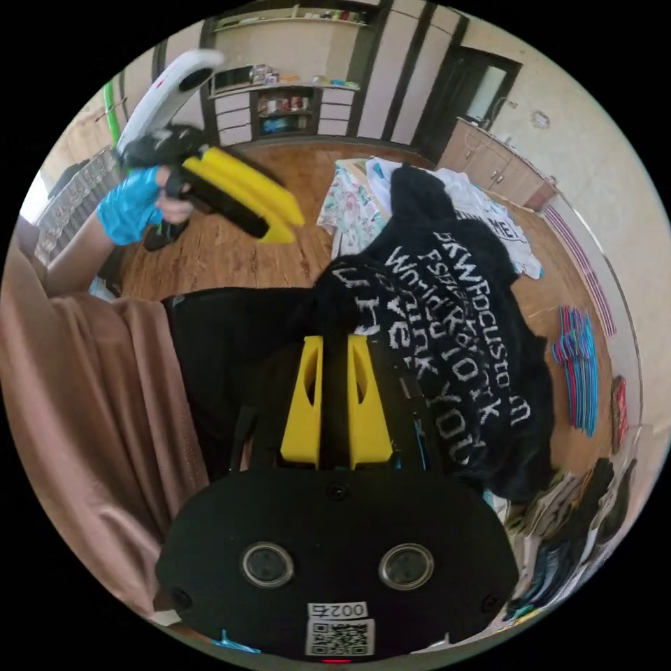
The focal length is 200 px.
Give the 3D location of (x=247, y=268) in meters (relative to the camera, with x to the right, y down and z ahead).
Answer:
(-0.525, -0.411, 1.029)

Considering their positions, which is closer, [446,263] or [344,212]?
[446,263]

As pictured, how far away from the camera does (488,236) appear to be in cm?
36.4

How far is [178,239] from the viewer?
1.044 metres

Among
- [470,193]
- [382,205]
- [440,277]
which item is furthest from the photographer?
[470,193]

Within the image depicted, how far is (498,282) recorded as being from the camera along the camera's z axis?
1.161 feet

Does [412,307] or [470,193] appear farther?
[470,193]

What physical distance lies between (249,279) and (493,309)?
1.098 metres

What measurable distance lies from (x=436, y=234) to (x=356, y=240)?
302mm

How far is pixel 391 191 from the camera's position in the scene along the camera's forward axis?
17.81 inches

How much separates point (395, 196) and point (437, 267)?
0.813ft

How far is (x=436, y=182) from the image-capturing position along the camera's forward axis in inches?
19.81

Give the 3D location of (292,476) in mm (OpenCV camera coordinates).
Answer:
(-13, 39, 47)

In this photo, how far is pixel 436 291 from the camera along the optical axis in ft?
1.129

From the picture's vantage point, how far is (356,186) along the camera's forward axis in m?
0.520

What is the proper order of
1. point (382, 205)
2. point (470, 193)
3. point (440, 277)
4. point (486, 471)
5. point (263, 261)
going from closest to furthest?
point (486, 471) → point (440, 277) → point (382, 205) → point (470, 193) → point (263, 261)

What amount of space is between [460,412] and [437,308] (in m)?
0.189

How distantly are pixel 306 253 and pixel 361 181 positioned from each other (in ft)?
2.176

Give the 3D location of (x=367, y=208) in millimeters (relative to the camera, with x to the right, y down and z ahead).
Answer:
(88, -386, 505)

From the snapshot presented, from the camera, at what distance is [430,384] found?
0.789 ft

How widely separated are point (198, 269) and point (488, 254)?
54.46 inches

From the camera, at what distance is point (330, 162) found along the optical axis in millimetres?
1650

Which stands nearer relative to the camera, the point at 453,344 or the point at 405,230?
the point at 453,344
